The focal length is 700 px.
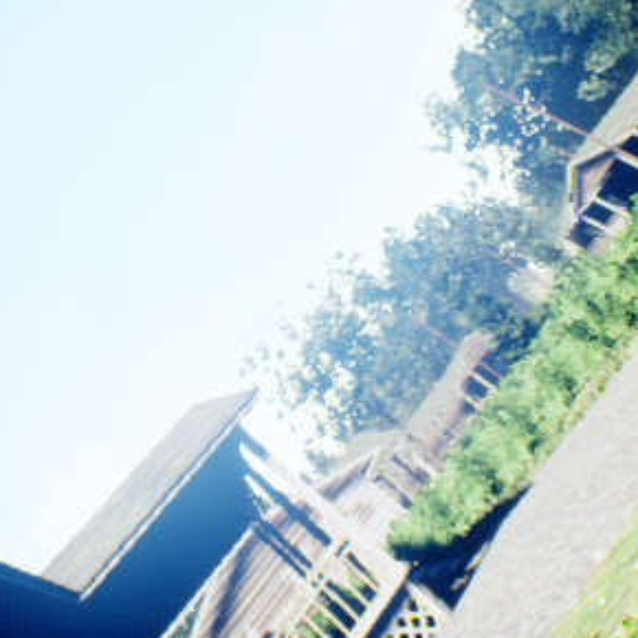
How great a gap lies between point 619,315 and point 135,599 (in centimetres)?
1992

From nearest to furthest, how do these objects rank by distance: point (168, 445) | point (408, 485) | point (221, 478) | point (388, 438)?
point (221, 478) < point (168, 445) < point (388, 438) < point (408, 485)

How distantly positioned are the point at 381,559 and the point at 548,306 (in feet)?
205

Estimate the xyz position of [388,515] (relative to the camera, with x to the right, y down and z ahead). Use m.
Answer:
(2.13, 6.99, 28.51)

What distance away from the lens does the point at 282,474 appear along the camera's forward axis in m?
12.7

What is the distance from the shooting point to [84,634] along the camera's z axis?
13.2 m

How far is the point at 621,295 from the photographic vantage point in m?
27.0

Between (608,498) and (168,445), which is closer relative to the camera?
(608,498)

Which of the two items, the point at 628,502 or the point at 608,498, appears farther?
the point at 608,498

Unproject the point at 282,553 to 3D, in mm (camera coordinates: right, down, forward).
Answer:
(-1340, 6569, 21816)

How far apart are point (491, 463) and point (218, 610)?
10856 mm

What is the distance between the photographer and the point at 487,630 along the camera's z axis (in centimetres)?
876

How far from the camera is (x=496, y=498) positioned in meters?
25.2

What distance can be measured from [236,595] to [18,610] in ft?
61.1

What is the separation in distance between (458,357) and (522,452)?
51987 mm

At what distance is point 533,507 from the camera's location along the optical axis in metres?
13.3

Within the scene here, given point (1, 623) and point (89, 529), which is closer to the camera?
point (1, 623)

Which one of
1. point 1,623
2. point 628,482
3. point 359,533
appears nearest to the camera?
point 628,482

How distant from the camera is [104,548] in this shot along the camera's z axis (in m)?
12.2

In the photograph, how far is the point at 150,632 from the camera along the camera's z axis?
1912 cm

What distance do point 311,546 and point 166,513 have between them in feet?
52.3

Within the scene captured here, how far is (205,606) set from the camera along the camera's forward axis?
2623 cm

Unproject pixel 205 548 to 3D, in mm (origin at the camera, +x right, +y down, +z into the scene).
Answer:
(-3026, 5577, 18384)
